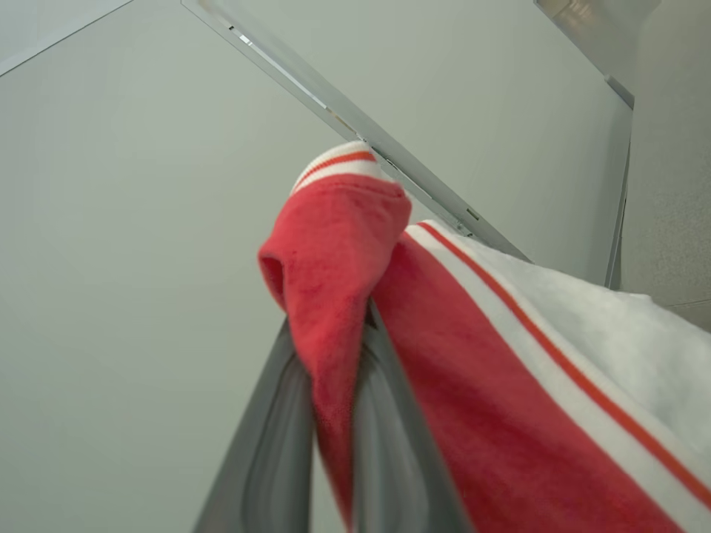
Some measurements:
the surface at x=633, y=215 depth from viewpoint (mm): 611
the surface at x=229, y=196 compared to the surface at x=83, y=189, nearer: surface at x=83, y=189
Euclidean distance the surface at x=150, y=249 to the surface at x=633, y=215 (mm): 744
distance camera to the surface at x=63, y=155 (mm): 420
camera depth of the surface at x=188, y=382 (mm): 434
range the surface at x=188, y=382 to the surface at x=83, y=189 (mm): 282
